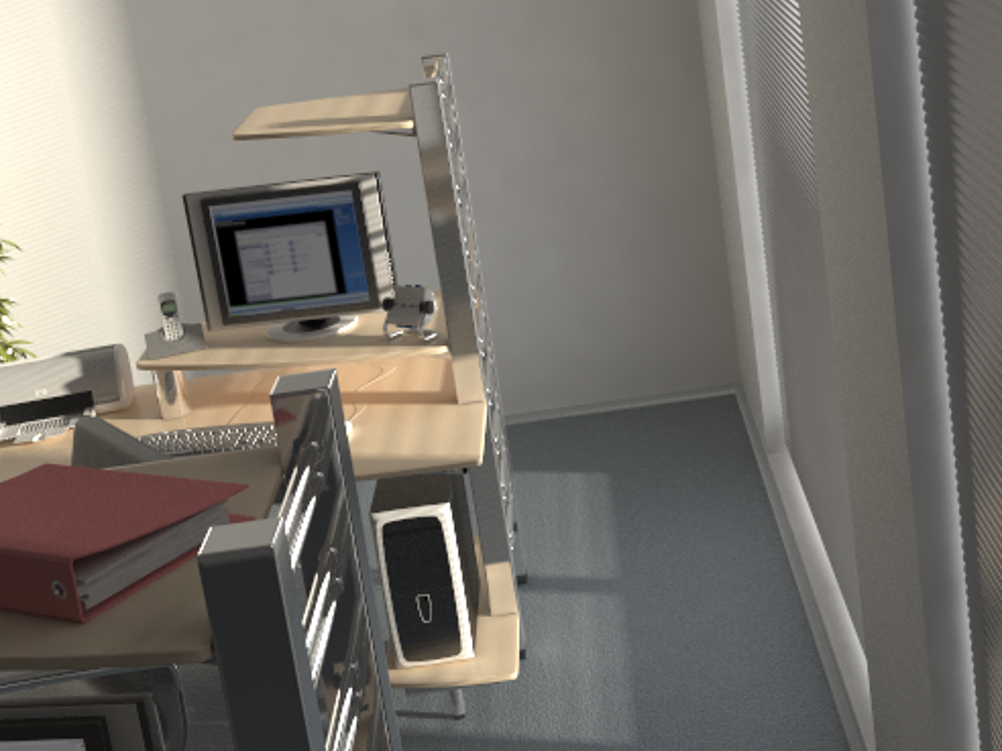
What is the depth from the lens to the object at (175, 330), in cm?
482.4
